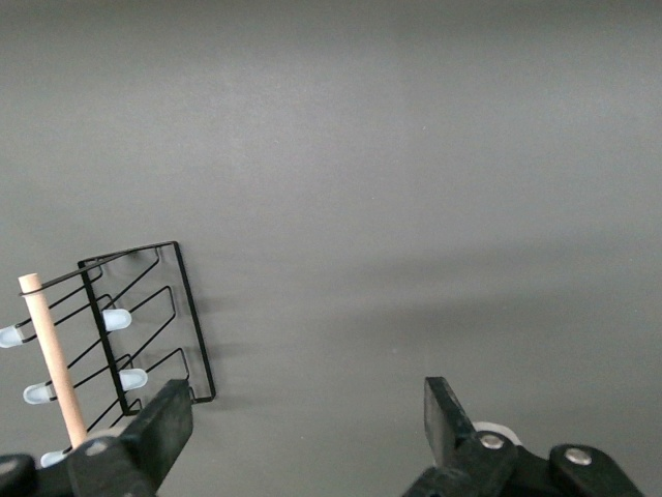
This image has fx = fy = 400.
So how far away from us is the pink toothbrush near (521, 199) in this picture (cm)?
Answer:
I don't see a pink toothbrush.
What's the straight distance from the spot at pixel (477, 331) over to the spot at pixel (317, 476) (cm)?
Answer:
31.4 centimeters or so.
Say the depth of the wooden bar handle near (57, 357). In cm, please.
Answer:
Approximately 29.4 centimeters.
